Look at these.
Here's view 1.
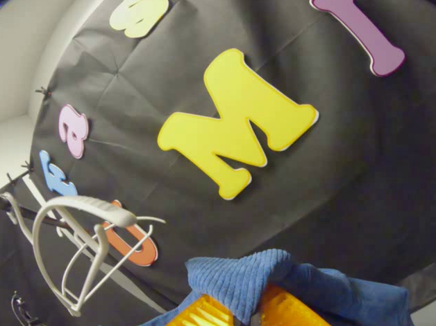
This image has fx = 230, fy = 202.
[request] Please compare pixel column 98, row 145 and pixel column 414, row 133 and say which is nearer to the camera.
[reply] pixel column 414, row 133
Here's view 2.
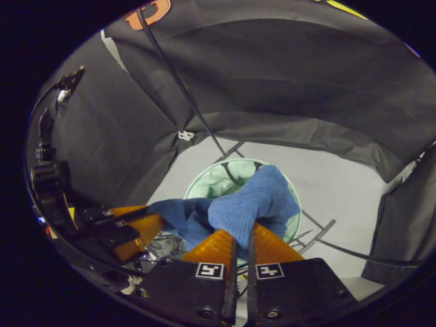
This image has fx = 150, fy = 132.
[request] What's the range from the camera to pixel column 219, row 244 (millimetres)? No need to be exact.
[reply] 100
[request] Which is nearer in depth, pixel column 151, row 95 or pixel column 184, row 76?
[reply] pixel column 184, row 76
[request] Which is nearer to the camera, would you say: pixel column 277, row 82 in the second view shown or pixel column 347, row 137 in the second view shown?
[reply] pixel column 277, row 82 in the second view shown
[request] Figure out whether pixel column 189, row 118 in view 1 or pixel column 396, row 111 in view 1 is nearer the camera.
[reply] pixel column 396, row 111 in view 1
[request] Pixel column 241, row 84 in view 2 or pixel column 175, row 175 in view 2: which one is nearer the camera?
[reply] pixel column 241, row 84 in view 2
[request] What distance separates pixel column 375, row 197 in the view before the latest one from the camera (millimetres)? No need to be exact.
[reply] 441
